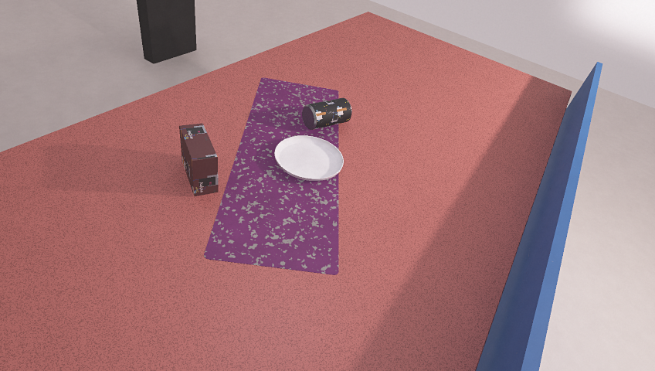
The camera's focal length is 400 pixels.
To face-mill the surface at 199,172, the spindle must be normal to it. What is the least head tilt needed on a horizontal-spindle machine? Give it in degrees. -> Roughly 0 degrees
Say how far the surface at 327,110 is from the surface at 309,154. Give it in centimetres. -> Roughly 14.0 cm
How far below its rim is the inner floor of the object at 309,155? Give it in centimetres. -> Roughly 1.4 cm
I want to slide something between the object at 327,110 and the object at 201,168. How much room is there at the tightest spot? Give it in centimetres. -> Roughly 28.5 cm
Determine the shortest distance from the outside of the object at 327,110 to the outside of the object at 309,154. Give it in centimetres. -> Roughly 3.7 cm
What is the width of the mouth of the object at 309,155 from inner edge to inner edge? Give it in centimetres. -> Roughly 15.9 cm
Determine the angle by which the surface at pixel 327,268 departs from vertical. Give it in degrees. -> Roughly 90 degrees
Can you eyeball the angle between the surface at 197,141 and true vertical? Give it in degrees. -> Roughly 90 degrees
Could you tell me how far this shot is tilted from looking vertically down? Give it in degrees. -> Roughly 49 degrees
